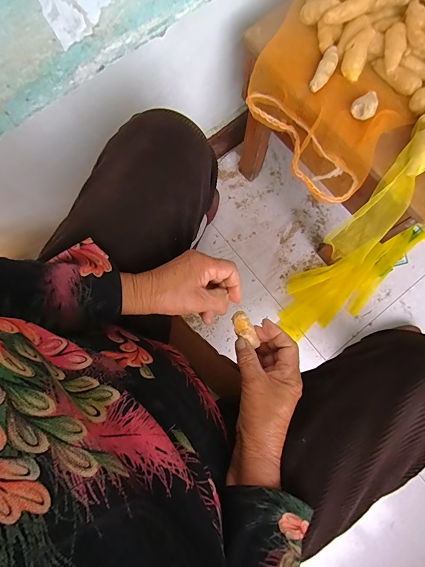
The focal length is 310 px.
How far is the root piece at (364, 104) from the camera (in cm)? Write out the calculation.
Edges: (350, 114), (378, 98)
True size: about 4.5 cm
Size in the image = sqrt((378 - 350)^2 + (114 - 98)^2) = 32 px
Depth = focal length * true size / size in the image = 310 * 4.5 / 32 = 43.6 cm
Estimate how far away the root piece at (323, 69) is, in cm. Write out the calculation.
Edges: (336, 47), (314, 93)
True size: about 7.9 cm
Size in the image = sqrt((336 - 314)^2 + (93 - 47)^2) = 51 px
Depth = focal length * true size / size in the image = 310 * 7.9 / 51 = 48.0 cm
